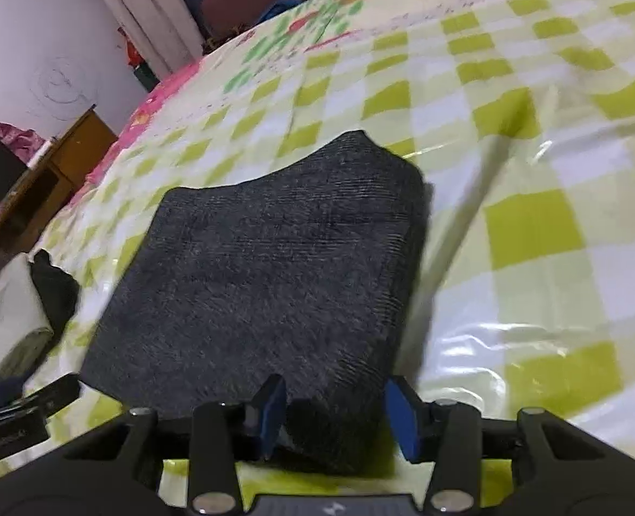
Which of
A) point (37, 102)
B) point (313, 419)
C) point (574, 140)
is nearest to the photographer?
point (313, 419)

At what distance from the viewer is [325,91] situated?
0.486m

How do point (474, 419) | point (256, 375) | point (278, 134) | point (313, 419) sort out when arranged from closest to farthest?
point (474, 419), point (313, 419), point (256, 375), point (278, 134)

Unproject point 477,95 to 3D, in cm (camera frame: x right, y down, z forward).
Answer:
(13.6, -14.4, 31.0)

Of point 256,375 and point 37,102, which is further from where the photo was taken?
point 37,102

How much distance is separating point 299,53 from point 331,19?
162mm

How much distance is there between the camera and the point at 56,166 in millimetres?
1421

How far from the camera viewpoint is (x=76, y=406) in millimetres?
309

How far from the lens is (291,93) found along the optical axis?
1.783 feet

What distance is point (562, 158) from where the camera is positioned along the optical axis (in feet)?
0.739

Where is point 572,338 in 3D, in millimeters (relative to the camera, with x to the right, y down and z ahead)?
(117, 35, 156)

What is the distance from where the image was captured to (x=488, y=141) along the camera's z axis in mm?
255

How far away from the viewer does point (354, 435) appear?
0.162m

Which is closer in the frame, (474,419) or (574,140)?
(474,419)

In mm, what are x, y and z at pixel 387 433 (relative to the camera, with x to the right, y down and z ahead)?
(33, 83, 178)

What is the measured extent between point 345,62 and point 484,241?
1.358 ft

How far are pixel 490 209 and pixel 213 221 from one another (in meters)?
0.194

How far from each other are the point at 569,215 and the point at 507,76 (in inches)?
7.24

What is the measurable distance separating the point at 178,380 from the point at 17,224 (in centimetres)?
162.3

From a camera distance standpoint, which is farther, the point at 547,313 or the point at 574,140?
the point at 574,140

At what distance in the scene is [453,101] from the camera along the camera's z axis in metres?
0.324

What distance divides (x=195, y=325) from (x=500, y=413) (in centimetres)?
18.7

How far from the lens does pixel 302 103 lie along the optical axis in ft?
1.635
